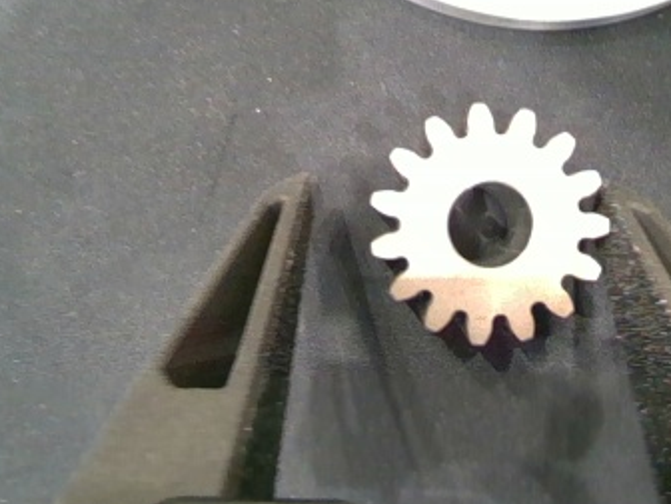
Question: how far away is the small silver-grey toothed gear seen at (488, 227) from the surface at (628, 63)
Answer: 4.9cm

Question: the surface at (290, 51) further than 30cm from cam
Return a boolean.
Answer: false

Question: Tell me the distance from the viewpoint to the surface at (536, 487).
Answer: 14.0cm

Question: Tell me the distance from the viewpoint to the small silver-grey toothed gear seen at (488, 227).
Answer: 13.0cm

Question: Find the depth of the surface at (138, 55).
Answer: 14.0cm

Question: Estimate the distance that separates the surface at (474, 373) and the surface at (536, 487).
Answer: 2.9cm

